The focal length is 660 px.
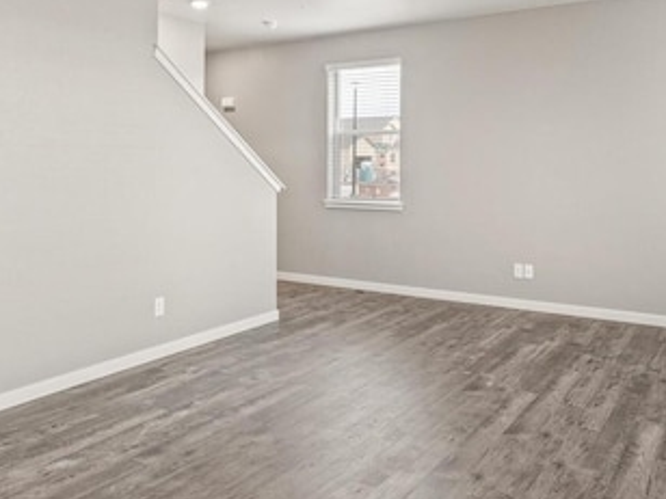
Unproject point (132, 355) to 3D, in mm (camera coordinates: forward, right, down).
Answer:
(4191, -1230, 633)

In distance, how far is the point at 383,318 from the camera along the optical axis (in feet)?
17.9

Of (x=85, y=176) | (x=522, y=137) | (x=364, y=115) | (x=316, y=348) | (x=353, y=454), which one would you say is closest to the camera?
(x=353, y=454)

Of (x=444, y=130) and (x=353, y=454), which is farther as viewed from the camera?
(x=444, y=130)

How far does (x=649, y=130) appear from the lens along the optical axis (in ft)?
16.3

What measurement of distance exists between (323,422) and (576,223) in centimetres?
309

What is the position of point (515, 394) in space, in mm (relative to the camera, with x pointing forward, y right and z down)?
(3665, 996, 769)

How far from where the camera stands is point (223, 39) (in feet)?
22.5

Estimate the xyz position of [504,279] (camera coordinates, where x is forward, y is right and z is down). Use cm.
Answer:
(580, 151, 24)

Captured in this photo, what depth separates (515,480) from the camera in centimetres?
270

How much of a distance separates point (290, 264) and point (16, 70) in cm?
418

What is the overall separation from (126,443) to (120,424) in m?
0.24

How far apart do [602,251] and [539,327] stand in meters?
0.84

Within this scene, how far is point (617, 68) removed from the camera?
198 inches

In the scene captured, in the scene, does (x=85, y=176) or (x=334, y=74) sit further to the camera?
(x=334, y=74)

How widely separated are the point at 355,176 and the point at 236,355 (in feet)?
9.49

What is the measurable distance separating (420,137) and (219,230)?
233 centimetres

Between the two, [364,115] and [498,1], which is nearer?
[498,1]

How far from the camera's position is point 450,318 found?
544 cm

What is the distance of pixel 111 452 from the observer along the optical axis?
299cm

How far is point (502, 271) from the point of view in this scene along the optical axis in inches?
228

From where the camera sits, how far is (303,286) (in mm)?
6876

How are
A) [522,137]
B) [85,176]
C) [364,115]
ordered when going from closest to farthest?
[85,176] → [522,137] → [364,115]
